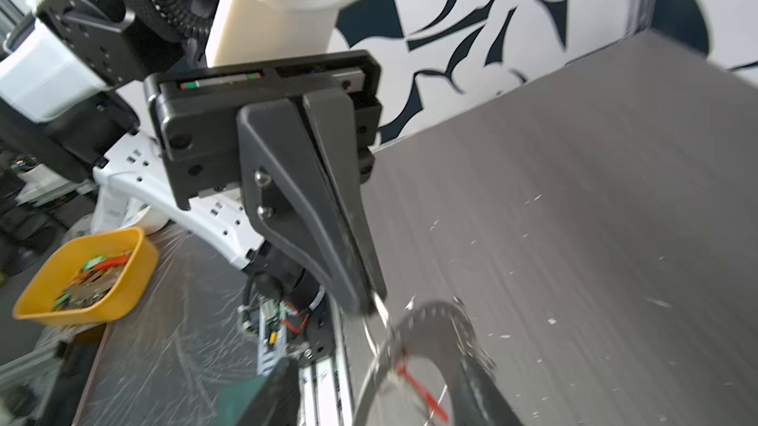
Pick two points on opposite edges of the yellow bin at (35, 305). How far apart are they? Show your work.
Actual span ≈ 25.7 cm
Edge pixels: (22, 292), (155, 267)
Span in the image = √((155 − 22)² + (292 − 267)²) = 135 px
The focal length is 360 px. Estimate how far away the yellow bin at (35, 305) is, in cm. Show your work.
Depth = focal length × actual span / span in the image = 360 × 25.7 / 135 = 68.5 cm
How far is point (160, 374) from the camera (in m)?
0.551
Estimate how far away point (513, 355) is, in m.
0.422
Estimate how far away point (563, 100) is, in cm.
66.2
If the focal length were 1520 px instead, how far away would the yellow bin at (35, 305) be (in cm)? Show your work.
Depth = focal length × actual span / span in the image = 1520 × 25.7 / 135 = 289.4 cm
